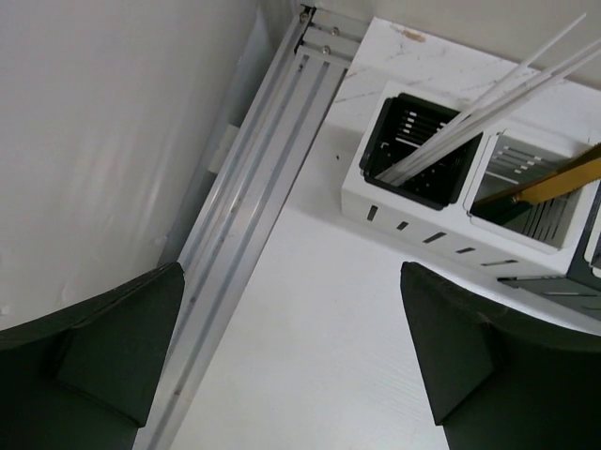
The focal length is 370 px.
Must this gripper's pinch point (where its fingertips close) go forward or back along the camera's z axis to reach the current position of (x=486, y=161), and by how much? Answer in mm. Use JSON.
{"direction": "forward", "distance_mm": 148}

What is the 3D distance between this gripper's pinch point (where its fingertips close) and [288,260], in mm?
284

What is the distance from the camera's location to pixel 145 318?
0.116 metres

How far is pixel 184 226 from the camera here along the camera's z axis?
1.677ft

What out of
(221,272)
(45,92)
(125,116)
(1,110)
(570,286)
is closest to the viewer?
(1,110)

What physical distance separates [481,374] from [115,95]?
1.162 feet

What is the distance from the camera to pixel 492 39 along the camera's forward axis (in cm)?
42.8

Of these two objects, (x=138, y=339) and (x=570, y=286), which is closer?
(x=138, y=339)

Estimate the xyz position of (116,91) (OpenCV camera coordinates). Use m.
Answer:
(-0.165, -0.124, 0.323)

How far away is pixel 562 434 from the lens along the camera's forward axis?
0.203ft

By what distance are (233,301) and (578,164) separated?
0.364 meters

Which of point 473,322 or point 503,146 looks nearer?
point 473,322

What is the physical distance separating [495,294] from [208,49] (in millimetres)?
446

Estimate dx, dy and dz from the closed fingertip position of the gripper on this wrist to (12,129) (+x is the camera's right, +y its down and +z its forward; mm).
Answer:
(-190, -84, 95)

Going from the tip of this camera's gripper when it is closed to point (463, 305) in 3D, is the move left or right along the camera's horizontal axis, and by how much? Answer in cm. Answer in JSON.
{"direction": "right", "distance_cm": 4.8}

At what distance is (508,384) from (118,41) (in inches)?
14.14

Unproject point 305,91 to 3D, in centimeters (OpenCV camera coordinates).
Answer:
(0.3, -18.4, 48.4)

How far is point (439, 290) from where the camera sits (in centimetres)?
10.9

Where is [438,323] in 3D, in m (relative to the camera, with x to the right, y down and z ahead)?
(0.040, 0.028, 0.109)

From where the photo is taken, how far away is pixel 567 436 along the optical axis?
6.1 centimetres

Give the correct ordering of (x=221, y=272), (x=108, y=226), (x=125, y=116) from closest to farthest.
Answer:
(x=125, y=116) → (x=108, y=226) → (x=221, y=272)

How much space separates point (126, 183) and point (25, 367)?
1.155 ft

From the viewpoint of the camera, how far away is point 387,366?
40.2 centimetres

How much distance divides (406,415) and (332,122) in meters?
0.347

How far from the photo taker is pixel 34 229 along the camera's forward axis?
290mm

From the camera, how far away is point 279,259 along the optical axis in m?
0.434

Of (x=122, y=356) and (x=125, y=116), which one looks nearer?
(x=122, y=356)
